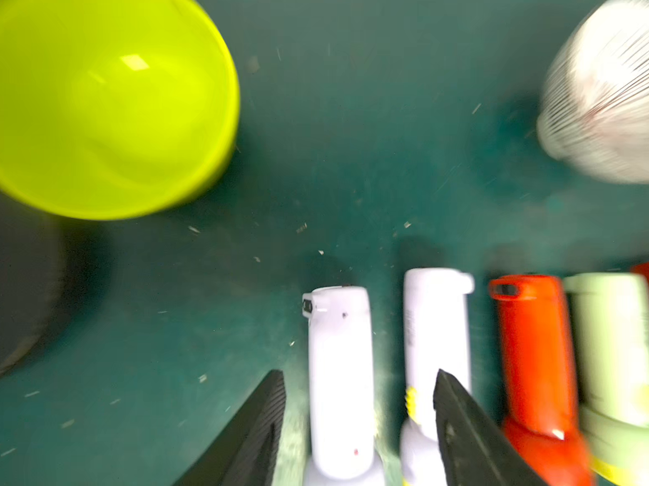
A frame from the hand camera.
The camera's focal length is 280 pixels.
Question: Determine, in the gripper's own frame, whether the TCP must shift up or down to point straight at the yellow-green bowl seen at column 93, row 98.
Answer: up

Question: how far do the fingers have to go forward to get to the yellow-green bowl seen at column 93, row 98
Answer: approximately 0.110 m

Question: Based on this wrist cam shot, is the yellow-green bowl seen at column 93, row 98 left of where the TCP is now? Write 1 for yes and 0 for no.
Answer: 1

